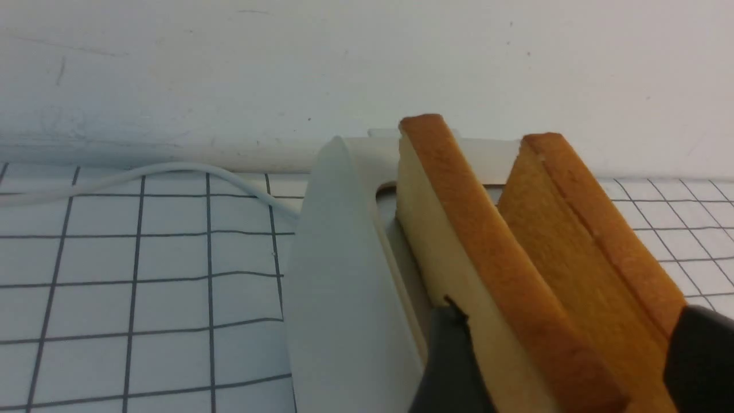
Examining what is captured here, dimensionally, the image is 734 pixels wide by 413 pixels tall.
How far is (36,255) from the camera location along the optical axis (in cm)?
34.3

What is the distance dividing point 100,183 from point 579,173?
35.2 cm

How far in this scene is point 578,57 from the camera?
1.445ft

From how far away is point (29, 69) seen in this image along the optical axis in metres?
0.36

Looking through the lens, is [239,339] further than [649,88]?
No

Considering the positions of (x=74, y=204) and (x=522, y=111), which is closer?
(x=74, y=204)

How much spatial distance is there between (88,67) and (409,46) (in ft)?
0.76

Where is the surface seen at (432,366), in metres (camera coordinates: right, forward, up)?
(0.011, 0.090, -0.027)

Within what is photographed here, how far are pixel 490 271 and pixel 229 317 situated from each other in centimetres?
24.4

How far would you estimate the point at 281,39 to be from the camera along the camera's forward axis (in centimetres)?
37.7

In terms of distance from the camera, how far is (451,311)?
0.357 ft

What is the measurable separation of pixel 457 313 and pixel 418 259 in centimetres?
7.4

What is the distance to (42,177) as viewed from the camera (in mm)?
390

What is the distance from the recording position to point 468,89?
0.44 metres

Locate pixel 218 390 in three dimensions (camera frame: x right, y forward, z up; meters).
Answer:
(-0.089, 0.305, -0.104)

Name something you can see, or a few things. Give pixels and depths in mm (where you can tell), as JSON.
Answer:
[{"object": "wall", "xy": [230, 69], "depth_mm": 389}, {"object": "checkered table", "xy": [114, 258], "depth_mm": 355}, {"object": "toaster", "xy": [338, 297], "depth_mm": 223}, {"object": "white cord", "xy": [172, 168]}]

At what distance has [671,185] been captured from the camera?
581 millimetres

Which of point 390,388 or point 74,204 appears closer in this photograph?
point 390,388
